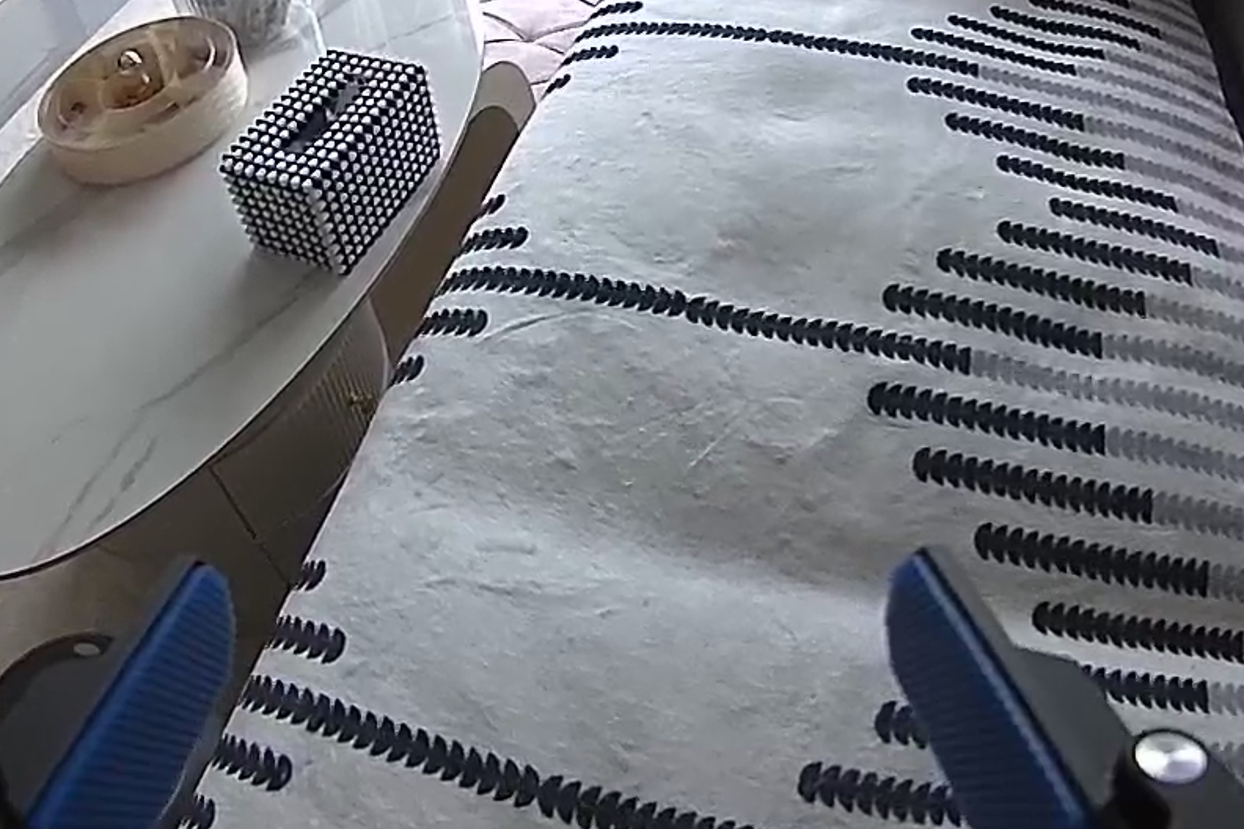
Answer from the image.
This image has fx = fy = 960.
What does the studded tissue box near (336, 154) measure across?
Close to 21.6 cm.

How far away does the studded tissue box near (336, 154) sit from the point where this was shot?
It's roughly 78.8 cm from the lens.

